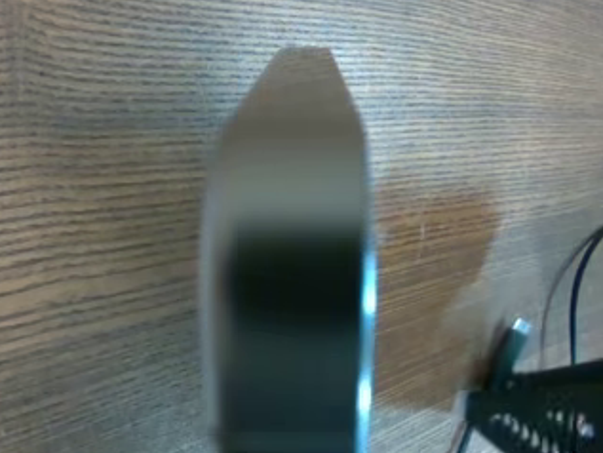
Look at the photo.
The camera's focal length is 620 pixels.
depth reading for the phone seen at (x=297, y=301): 52 millimetres.
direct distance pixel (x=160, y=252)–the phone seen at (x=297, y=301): 124 millimetres.
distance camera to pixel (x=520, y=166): 293 millimetres.
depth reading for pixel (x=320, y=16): 192 millimetres.
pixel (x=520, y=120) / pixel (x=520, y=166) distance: 22 millimetres.
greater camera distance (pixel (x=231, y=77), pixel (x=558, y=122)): Pixel (x=558, y=122).
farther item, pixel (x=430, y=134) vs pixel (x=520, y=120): Pixel (x=520, y=120).
